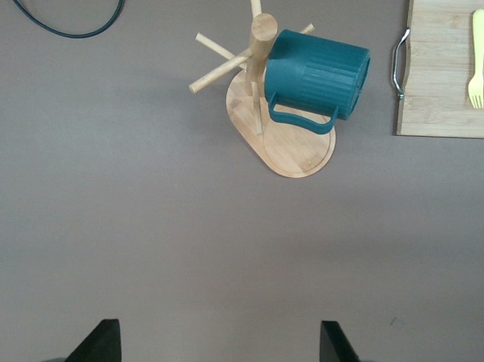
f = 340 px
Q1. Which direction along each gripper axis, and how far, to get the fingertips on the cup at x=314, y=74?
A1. 3.4 inches to the right, then 7.4 inches up, then 8.0 inches forward

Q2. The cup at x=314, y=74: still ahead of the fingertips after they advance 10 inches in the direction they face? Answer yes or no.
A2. No

